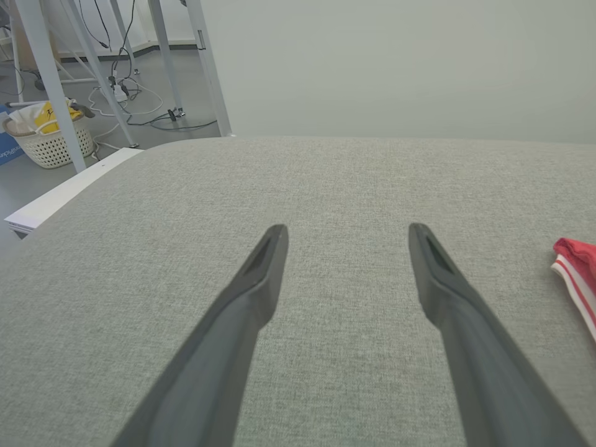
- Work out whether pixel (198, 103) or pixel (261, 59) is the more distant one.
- pixel (198, 103)
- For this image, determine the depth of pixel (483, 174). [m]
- about 0.286 meters
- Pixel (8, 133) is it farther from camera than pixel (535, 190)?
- yes
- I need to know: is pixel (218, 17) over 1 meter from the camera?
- no
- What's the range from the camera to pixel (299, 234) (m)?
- about 0.248 meters
